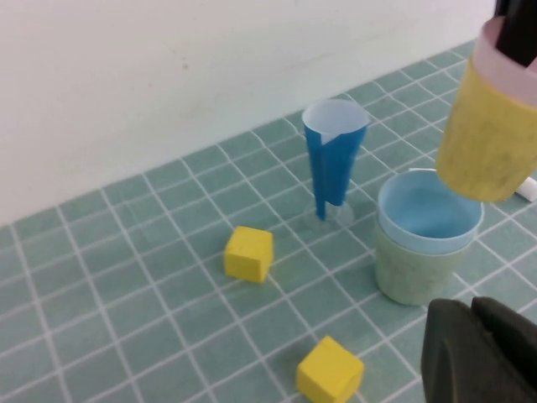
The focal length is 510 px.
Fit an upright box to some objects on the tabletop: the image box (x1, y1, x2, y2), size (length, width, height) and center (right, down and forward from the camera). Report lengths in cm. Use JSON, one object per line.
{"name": "light blue cup", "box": [378, 170, 484, 255], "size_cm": [7.8, 6.6, 11.2], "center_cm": [12.3, 4.4, 43.2]}
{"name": "yellow block", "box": [224, 227, 274, 283], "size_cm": [4.0, 3.7, 3.7], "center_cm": [-1.7, 5.4, 48.6]}

